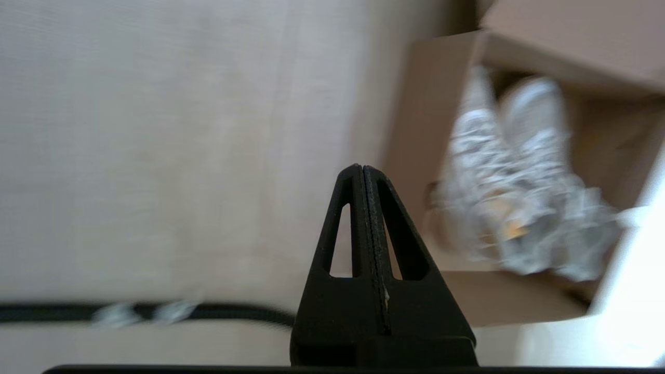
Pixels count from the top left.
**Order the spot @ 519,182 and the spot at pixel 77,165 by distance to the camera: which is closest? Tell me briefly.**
It's the spot at pixel 77,165.

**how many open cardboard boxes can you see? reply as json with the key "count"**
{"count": 1}

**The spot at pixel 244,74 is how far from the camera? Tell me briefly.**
Estimated at 14.2 inches.

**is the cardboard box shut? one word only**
no

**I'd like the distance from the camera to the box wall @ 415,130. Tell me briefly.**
The camera is 14.5 inches from the box wall @ 415,130.

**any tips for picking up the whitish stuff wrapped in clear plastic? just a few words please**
grip gently, plastic may slip

